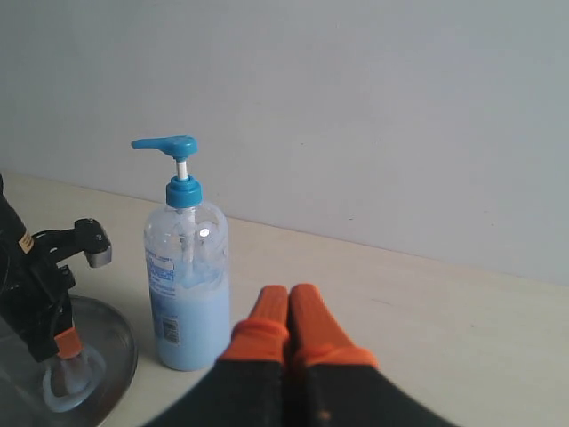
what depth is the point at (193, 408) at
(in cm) 6.4 centimeters.
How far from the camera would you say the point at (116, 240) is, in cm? 73.9 centimeters.
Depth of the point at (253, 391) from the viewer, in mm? 70 millimeters.
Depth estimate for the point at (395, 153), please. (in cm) 67.4 centimeters.
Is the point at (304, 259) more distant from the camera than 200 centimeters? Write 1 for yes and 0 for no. 0
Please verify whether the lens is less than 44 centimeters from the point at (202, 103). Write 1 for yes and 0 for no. 0
